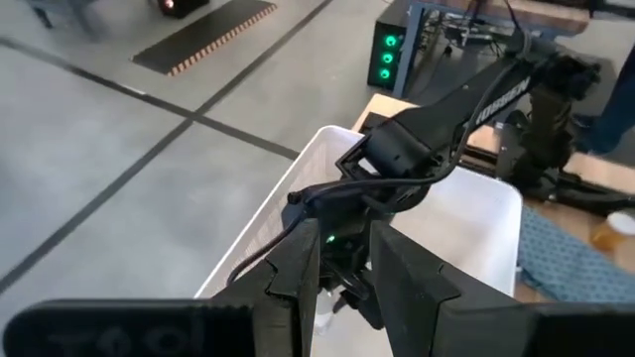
Out of the point at column 230, row 57 and the point at column 235, row 125, which one is the farther away?
Answer: The point at column 230, row 57.
How far away from the viewer does the point at column 285, row 98 sit? Report lengths in centimetres.
Answer: About 229.8 cm.
How much is the distance from the point at column 235, row 125 to the point at column 536, row 169? Report lengths in centimetres.
Answer: About 179.2 cm.
The point at column 434, row 129 and the point at column 593, row 237: which one is nearer to the camera?
Answer: The point at column 434, row 129.
